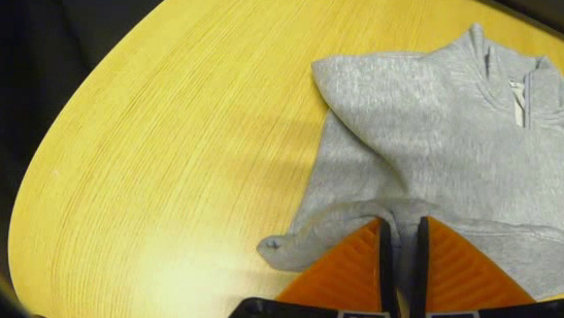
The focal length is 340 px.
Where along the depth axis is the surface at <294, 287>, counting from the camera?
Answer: 4.1 inches
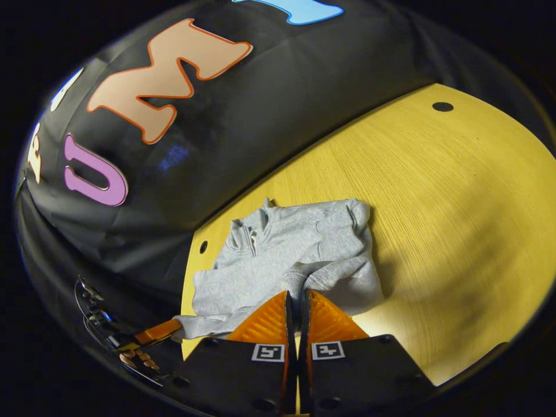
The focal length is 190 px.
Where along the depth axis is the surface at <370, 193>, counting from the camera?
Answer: 11.2 inches
